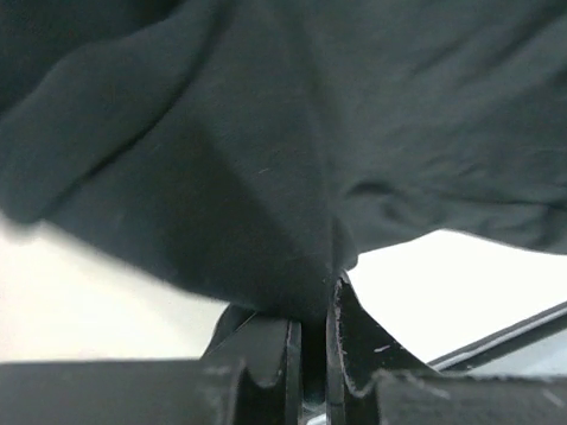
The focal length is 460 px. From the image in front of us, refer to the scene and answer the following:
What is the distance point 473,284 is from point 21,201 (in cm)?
31.7

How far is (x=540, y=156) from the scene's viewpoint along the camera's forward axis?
26.4 cm

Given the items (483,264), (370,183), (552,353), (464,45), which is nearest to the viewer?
(464,45)

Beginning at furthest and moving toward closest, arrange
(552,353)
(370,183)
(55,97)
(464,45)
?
(552,353) → (370,183) → (464,45) → (55,97)

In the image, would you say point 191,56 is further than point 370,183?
No

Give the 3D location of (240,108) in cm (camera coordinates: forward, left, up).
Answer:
(23.5, 2.1, 5.2)

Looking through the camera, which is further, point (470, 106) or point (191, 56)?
point (470, 106)

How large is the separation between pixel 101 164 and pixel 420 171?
0.596 feet

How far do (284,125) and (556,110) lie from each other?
0.16 meters

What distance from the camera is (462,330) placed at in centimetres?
39.8

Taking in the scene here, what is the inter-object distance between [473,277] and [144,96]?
27.6cm

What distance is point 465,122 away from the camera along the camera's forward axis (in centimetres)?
27.1

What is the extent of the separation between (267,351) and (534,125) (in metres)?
0.25

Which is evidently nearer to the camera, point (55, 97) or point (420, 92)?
point (55, 97)

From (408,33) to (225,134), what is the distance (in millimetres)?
109

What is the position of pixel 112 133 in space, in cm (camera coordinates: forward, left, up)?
(22.8, 8.2, 3.8)

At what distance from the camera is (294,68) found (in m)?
0.24

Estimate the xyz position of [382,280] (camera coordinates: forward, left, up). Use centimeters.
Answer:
(34.9, -7.6, -5.2)

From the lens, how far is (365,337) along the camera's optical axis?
0.285 feet

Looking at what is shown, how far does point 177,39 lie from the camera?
0.723 feet

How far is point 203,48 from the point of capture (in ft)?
0.74

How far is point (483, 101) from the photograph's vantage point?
0.27 metres

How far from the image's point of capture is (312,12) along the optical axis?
0.23 meters
